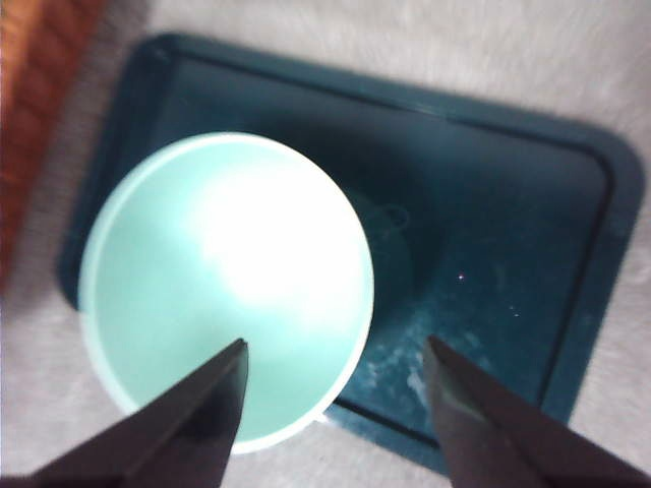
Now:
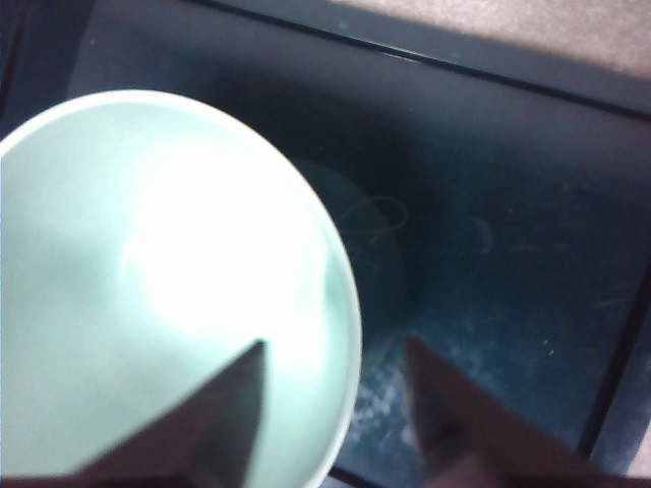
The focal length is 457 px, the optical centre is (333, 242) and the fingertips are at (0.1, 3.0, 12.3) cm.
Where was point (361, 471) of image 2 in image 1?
[377, 408]
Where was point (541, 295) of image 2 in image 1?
[507, 273]
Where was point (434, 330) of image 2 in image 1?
[430, 302]
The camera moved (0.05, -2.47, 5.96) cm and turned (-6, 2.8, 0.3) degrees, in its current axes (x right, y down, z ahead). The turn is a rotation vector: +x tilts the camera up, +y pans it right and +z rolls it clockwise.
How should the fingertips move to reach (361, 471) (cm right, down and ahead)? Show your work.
Same point in image 1: (377, 408)
Lens distortion: small
With the camera's turn undone = (377, 408) rotated by (6, -2.8, -0.3) degrees = (354, 355)
Disparity in y = 355 - 471 = -116 px
Pixels from centre = 355 - 242 = 113 px
Depth = (focal length * move down - pixels from centre * move ahead) / disparity = (457 * (-2.47) - 113 * 5.96) / (-116) = (-1128.79 - 673.48) / (-116) = -1802.27 / (-116) = 15.5 cm
Right of the camera = (x - centre x) * depth / focal length = (361 - 333) * 15.5 / 457 = 0.9 cm
Down from the camera = (y - centre y) * depth / focal length = (471 - 242) * 15.5 / 457 = 7.8 cm
Offset = (right, down, depth) - fingertips = (0.9, 7.8, 15.5) - (0.1, 3.0, 12.3) = (0.8, 4.8, 3.2) cm
Would the fingertips close on that exact spot? no
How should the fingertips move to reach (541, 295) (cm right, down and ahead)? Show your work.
Same point in image 1: (507, 273)
Lens distortion: small
With the camera's turn undone = (507, 273) rotated by (6, -2.8, -0.3) degrees = (482, 224)
Disparity in y = 224 - 295 = -71 px
Pixels from centre = 224 - 242 = -18 px
Depth = (focal length * move down - pixels from centre * move ahead) / disparity = (457 * (-2.47) - (-18) * 5.96) / (-71) = (-1128.79 - (-107.28)) / (-71) = -1021.51 / (-71) = 14.4 cm
Right of the camera = (x - centre x) * depth / focal length = (541 - 333) * 14.4 / 457 = 6.6 cm
Down from the camera = (y - centre y) * depth / focal length = (295 - 242) * 14.4 / 457 = 1.7 cm
Offset = (right, down, depth) - fingertips = (6.6, 1.7, 14.4) - (0.1, 3.0, 12.3) = (6.5, -1.3, 2.1) cm
Would the fingertips close on that exact spot? no
